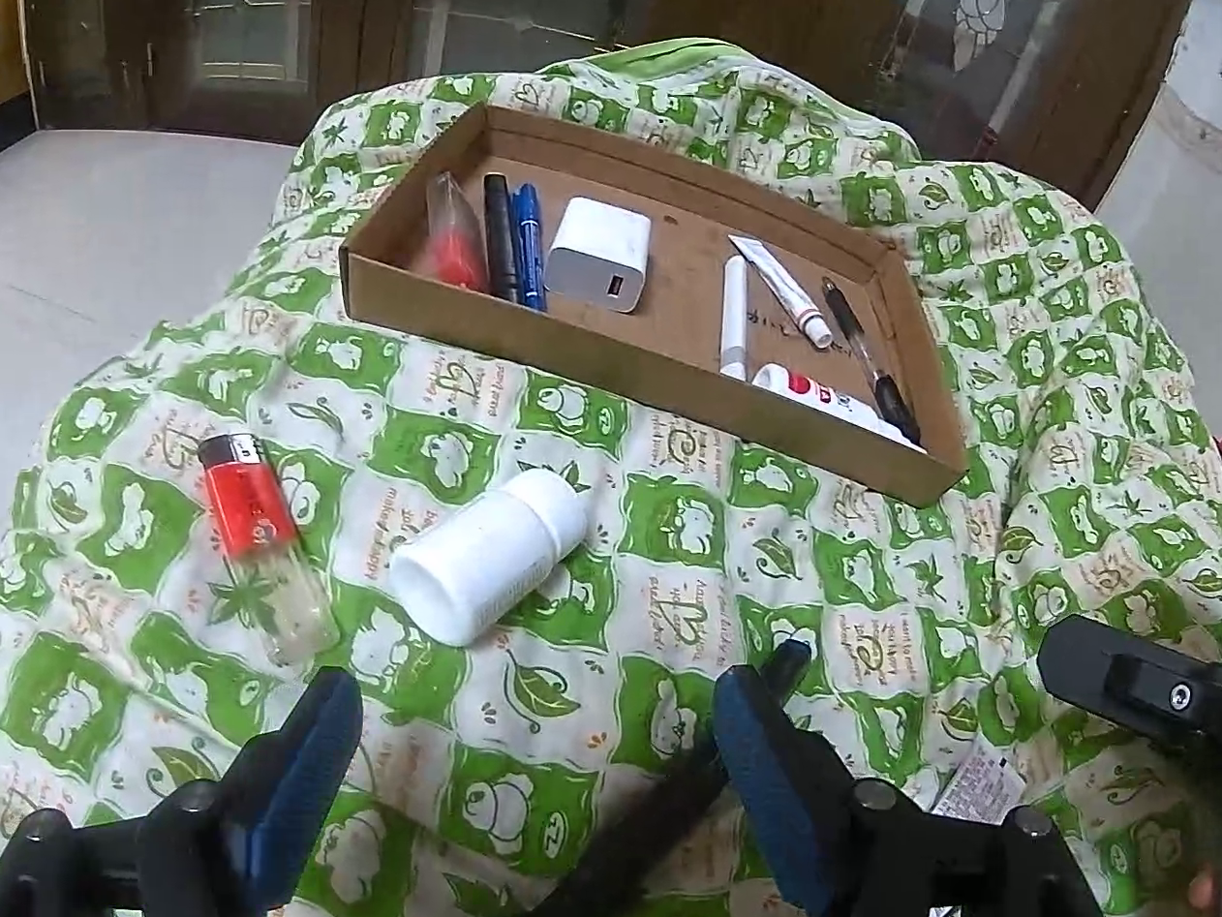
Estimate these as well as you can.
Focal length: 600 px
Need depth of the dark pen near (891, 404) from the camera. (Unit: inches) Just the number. 11.0
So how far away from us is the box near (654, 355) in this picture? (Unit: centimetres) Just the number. 22.1
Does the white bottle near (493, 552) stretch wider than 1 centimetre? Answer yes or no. Yes
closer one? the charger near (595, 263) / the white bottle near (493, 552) white bottle
